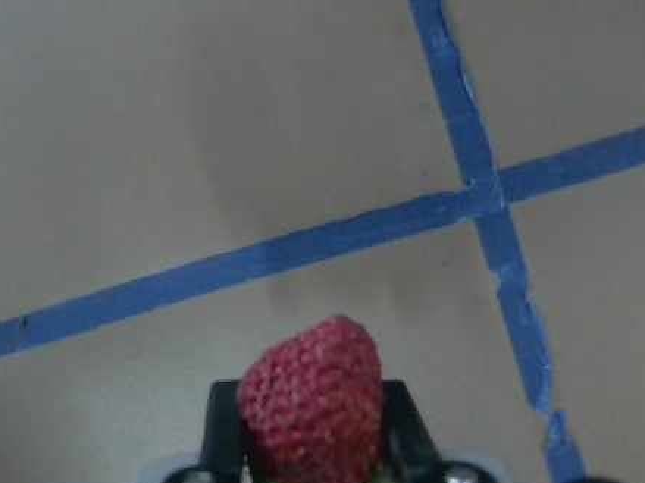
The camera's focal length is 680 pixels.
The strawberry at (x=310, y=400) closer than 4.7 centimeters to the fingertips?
Yes
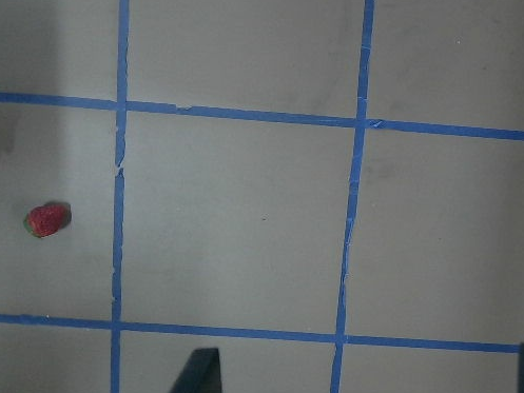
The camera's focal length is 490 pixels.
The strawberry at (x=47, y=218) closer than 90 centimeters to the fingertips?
Yes
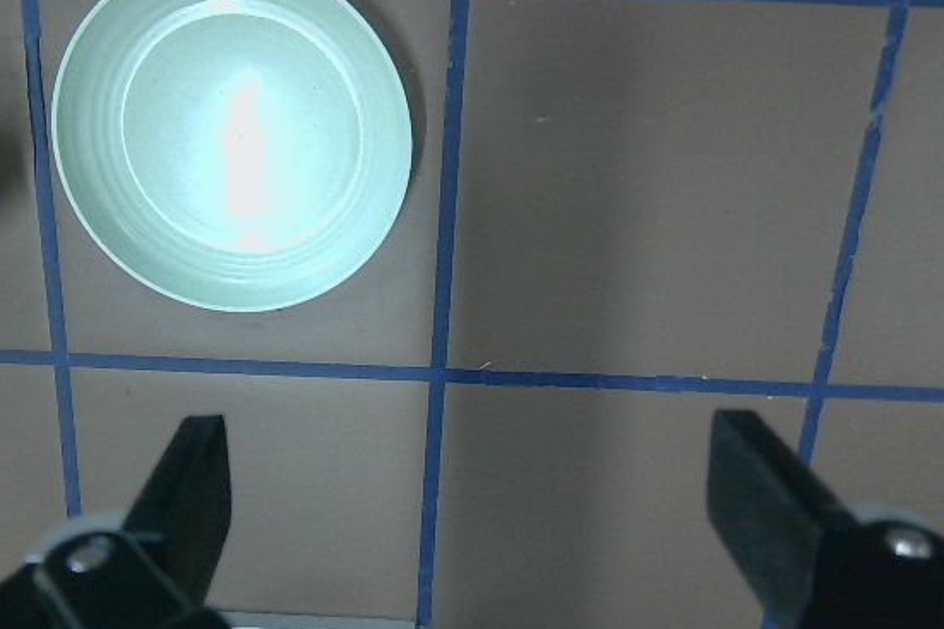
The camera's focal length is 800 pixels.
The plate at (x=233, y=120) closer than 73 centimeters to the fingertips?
Yes
